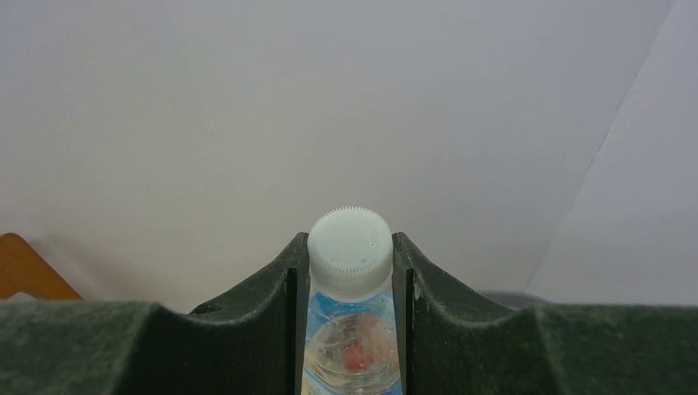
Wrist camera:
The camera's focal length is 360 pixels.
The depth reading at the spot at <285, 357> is 8.6 cm.
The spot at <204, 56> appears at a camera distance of 29.3 cm.
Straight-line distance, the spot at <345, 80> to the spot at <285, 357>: 27.5 cm.
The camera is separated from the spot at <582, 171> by 41.9 cm.
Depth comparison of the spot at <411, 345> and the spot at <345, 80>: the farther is the spot at <345, 80>.
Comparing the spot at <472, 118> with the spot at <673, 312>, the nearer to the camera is the spot at <673, 312>.
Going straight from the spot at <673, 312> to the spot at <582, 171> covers 45.5 cm.
